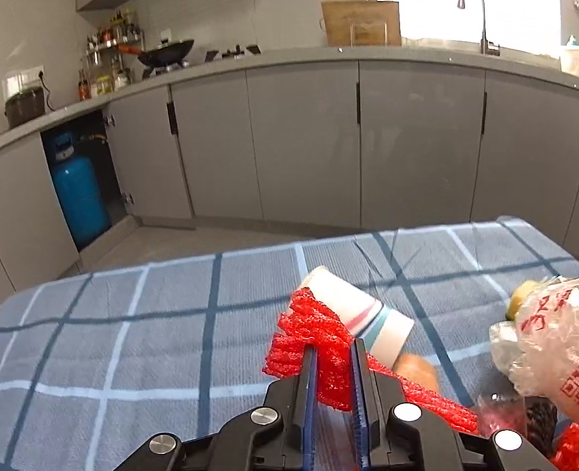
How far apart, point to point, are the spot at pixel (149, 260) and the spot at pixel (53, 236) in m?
0.51 m.
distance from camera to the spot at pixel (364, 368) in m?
0.09 m.
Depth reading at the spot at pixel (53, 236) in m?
1.25 m.
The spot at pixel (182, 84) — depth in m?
1.27 m.
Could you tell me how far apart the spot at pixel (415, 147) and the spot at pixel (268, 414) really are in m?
1.14 m.
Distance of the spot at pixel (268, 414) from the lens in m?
0.07 m.
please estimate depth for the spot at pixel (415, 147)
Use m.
1.07 m.
